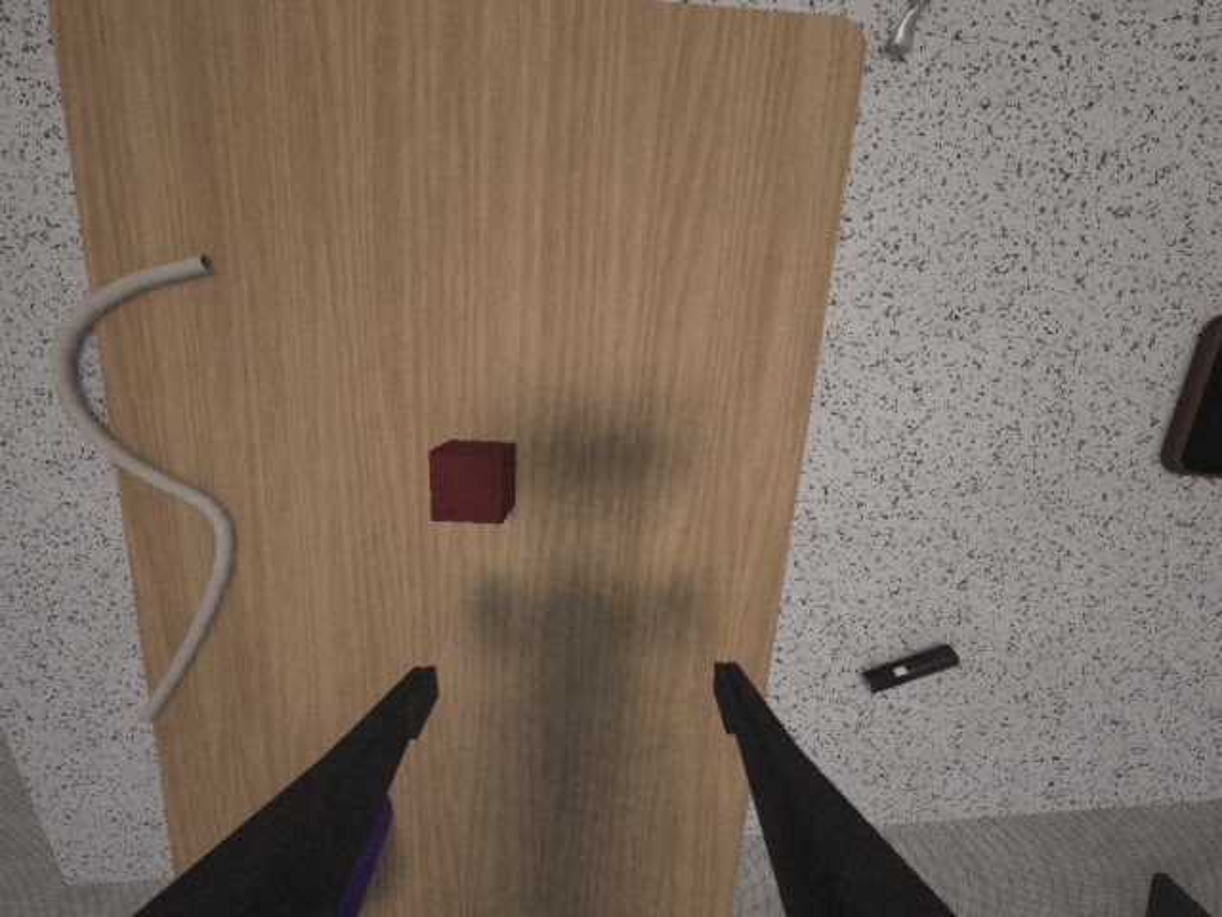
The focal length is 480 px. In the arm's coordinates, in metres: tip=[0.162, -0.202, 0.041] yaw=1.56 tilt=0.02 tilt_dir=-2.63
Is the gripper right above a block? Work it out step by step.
Block: at (472, 482)
Where the gripper would land: (593, 529)
Gap right in the picture ≈ -0.046 m
Gap up in the picture ≈ 0.032 m
Picture right, in the arm's axes = (cos(yaw), sin(yaw)) = (cos(1.56), sin(1.56)) = (0.011, 1.000)
Picture up, in the arm's axes = (-sin(yaw), cos(yaw)) = (-1.000, 0.011)
Move = gap right * picture right + gap up * picture up = -0.046 * (0.011, 1.000) + 0.032 * (-1.000, 0.011) = (-0.033, -0.046) m
Target = tip + move = (0.162, -0.202) + (-0.033, -0.046) = (0.129, -0.248) m
Length of the move = sqrt((-0.033)^2 + (-0.046)^2) = 0.057 m
Lined up (within 0.02 m)? 0.057 >= 0.02, so no
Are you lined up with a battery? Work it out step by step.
Battery: at (909, 669)
Where the gripper would land: (593, 529)
Gap right in the picture ≈ 0.153 m
Gap up in the picture ≈ -0.071 m
Picture right, in the arm's axes = (cos(yaw), sin(yaw)) = (cos(1.56), sin(1.56)) = (0.011, 1.000)
Picture up, in the arm's axes = (-sin(yaw), cos(yaw)) = (-1.000, 0.011)
Move = gap right * picture right + gap up * picture up = 0.153 * (0.011, 1.000) + (-0.071) * (-1.000, 0.011) = (0.073, 0.152) m
Target = tip + move = (0.162, -0.202) + (0.073, 0.152) = (0.235, -0.050) m
Length of the move = sqrt(0.073^2 + 0.152^2) = 0.169 m
Lined up (within 0.02 m)? 0.169 >= 0.02, so no
